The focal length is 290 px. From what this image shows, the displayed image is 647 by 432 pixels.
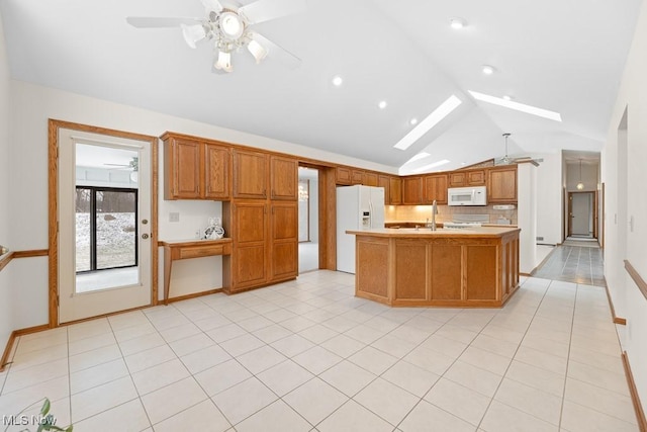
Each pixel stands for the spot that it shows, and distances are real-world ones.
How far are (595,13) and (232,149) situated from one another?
395 cm

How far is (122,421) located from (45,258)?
2.29 metres

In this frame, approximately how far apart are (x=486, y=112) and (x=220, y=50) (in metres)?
6.07

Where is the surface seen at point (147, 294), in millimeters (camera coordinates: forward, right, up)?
(3742, -2274, -1016)

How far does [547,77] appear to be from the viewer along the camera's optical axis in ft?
10.8

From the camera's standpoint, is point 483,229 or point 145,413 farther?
point 483,229

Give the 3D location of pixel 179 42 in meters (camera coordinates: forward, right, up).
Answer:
(2.99, -1.48, 1.78)

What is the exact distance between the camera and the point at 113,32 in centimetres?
272

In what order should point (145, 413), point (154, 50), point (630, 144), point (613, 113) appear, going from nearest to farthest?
point (145, 413), point (630, 144), point (154, 50), point (613, 113)

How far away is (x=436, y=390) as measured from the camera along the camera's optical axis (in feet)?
6.57

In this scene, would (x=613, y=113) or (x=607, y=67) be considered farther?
(x=613, y=113)

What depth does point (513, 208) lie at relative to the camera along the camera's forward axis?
19.8 feet

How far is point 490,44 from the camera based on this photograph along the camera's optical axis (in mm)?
3025

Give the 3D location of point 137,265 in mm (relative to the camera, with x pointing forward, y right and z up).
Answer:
(3705, -2368, -632)

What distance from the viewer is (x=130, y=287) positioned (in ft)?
11.9

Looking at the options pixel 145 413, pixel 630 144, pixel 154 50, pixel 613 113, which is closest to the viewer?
pixel 145 413

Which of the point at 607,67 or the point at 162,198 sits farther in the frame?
the point at 162,198

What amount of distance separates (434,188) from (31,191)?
7.08 metres

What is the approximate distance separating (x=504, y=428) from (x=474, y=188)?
5461 mm

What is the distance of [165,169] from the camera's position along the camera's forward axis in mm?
3799

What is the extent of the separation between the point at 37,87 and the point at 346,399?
413 centimetres

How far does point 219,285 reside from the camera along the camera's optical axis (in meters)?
4.43

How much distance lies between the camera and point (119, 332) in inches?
118
